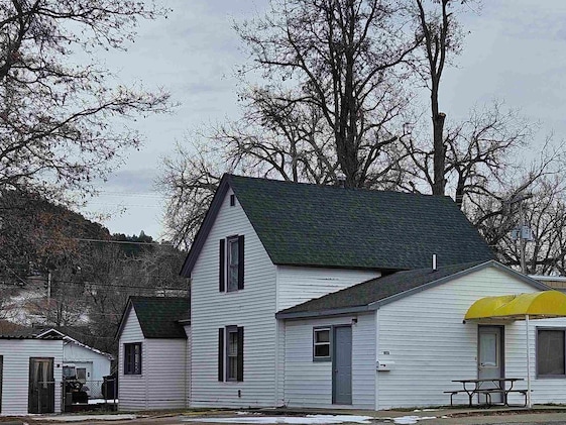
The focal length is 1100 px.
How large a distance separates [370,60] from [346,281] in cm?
1973

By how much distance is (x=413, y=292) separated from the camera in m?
28.6

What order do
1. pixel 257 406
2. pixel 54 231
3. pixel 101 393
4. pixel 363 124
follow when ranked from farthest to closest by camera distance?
pixel 101 393
pixel 363 124
pixel 257 406
pixel 54 231

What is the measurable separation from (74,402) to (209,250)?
17.8 m

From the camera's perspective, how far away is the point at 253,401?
33.8 metres

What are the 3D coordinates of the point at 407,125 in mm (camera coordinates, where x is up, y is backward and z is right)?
(4105, -52232, 5872)

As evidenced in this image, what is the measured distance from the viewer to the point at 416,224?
37337 millimetres

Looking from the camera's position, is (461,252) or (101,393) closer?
(461,252)

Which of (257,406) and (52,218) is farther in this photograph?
(257,406)

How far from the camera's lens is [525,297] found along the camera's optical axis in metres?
28.1

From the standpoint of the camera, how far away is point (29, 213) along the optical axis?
28.4 meters

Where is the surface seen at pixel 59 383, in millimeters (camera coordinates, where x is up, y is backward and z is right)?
(-6399, -41543, -8405)

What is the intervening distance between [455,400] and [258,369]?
6782 mm

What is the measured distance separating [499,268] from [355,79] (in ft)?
74.3

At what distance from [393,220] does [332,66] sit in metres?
15.4

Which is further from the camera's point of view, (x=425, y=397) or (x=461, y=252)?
(x=461, y=252)

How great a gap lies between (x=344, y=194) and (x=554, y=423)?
56.5 ft

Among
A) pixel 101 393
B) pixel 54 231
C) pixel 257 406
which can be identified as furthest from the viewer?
pixel 101 393

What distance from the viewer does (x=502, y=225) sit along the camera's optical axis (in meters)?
53.3

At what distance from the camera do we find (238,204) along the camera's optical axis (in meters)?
35.4

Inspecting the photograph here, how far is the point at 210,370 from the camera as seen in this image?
36522 millimetres

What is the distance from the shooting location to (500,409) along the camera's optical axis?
27251 mm

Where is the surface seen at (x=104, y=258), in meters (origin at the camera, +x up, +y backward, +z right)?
(-3.31, -78.86, -12.73)
